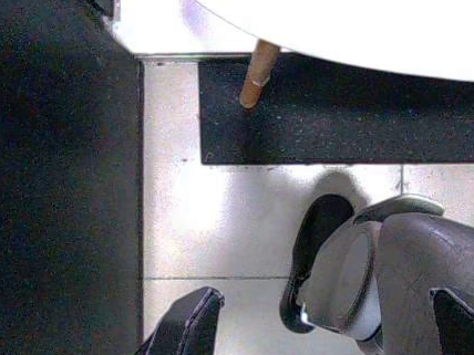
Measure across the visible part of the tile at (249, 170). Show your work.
Physical size ≈ 34.4 cm
Edge pixels: (144, 170), (400, 170)
Size in the image = 400 − 144 = 256 px
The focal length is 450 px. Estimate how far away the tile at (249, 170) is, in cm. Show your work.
Depth = focal length × physical size ÷ size in the image = 450 × 34.4 ÷ 256 = 60.5 cm
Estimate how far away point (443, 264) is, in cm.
17.4
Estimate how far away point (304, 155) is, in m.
0.603
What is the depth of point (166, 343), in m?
0.083
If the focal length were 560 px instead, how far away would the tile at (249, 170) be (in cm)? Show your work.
Depth = focal length × physical size ÷ size in the image = 560 × 34.4 ÷ 256 = 75.2 cm
